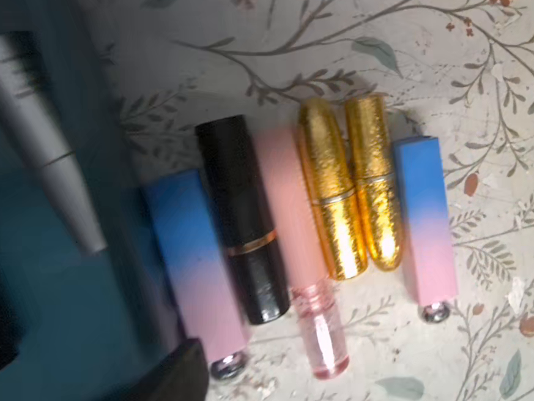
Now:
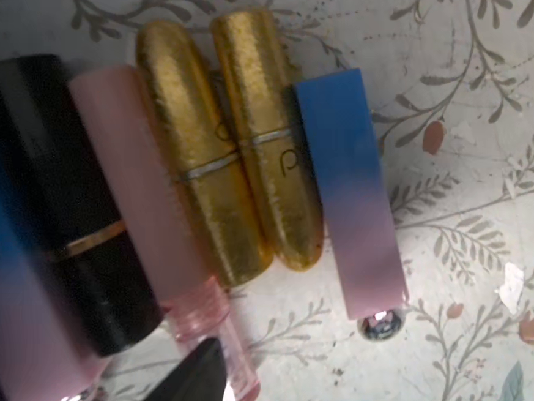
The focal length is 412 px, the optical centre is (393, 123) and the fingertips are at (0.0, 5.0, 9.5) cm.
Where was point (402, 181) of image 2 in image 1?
[449, 214]
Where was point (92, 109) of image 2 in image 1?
[267, 153]
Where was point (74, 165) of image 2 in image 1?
[252, 190]
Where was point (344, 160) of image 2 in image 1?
[425, 198]
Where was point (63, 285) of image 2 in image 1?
[235, 273]
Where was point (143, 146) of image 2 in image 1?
[296, 180]
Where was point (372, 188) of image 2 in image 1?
[441, 218]
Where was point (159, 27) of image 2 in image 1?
[316, 103]
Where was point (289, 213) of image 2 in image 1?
[384, 231]
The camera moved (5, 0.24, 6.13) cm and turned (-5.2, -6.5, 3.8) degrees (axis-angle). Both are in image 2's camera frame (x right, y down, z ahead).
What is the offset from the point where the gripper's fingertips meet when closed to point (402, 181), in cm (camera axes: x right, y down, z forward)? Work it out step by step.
In image 1: (449, 214)
Lens distortion: small
With the camera's turn undone = (449, 214) rotated by (5.2, 6.5, -3.8) degrees = (501, 172)
Shift in x = 501 - 402 = 99 px
Pixels from centre = 501 - 393 = 108 px
Depth = (focal length × move right - pixels from centre × move ahead) / shift = (412 × 5 - 108 × 6.13) / 99 = (2060 - 662.04) / 99 = 1397.96 / 99 = 14.1 cm
Right of the camera = (x - centre x) × depth / focal length = (402 - 393) × 14.1 / 412 = 0.3 cm
Down from the camera = (y - centre y) × depth / focal length = (181 - 123) × 14.1 / 412 = 2.0 cm
From the fingertips = (right, down, depth) - fingertips = (0.3, 2.0, 14.1) - (0.0, 5.0, 9.5) = (0.3, -3.0, 4.6) cm
Between the fingers? no
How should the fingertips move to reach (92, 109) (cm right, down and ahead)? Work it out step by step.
In image 1: (267, 153)
Lens distortion: small
With the camera's turn undone = (267, 153) rotated by (5.2, 6.5, -3.8) degrees = (318, 122)
Shift in x = 318 - 92 = 226 px
Pixels from centre = 318 - 393 = -75 px
Depth = (focal length × move right - pixels from centre × move ahead) / shift = (412 × 5 - (-75) × 6.13) / 226 = (2060 - (-459.75)) / 226 = 2519.75 / 226 = 11.1 cm
Right of the camera = (x - centre x) × depth / focal length = (92 - 393) × 11.1 / 412 = -8.1 cm
Down from the camera = (y - centre y) × depth / focal length = (109 - 123) × 11.1 / 412 = -0.4 cm
From the fingertips = (right, down, depth) - fingertips = (-8.1, -0.4, 11.1) - (0.0, 5.0, 9.5) = (-8.1, -5.4, 1.6) cm
Between the fingers? no
